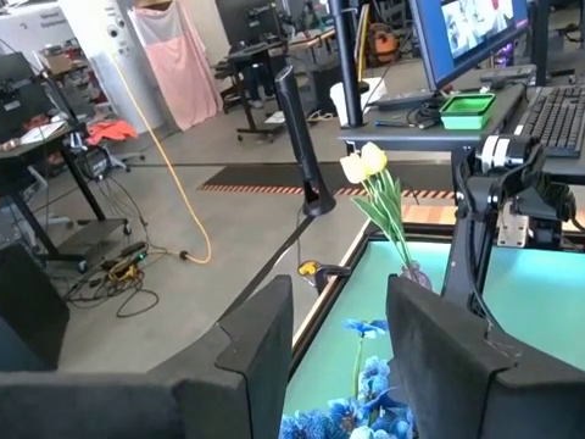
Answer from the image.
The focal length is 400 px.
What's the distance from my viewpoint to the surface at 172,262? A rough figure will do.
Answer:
About 114 in.
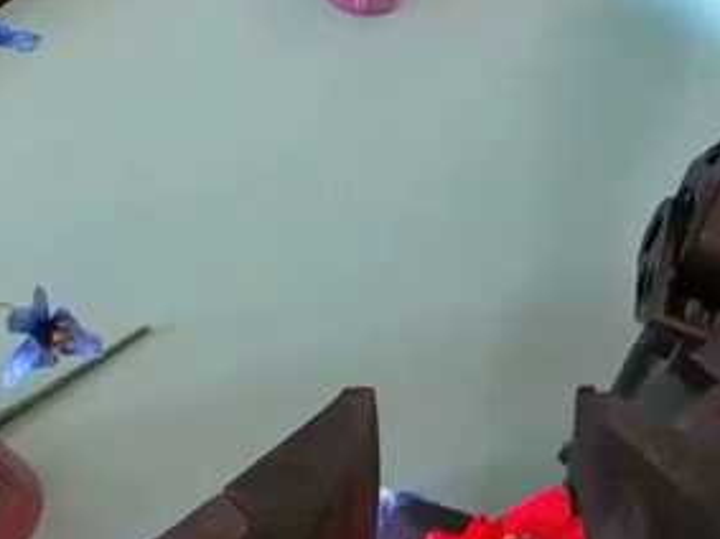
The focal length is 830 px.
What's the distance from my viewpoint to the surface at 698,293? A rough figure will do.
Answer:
About 13 in.
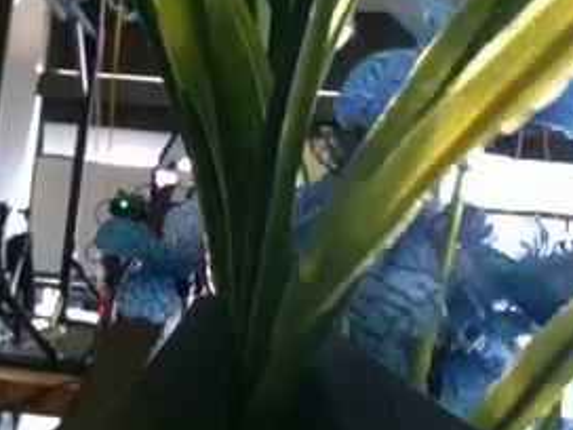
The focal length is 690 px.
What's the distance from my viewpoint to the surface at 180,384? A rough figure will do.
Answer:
About 3 in.
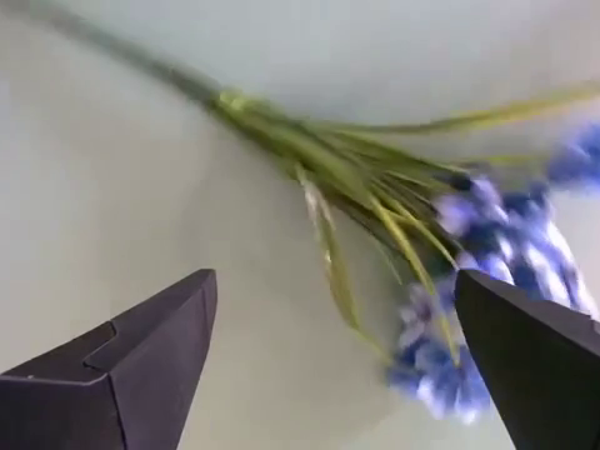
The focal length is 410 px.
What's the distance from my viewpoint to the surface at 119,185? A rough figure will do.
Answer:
About 7 in.
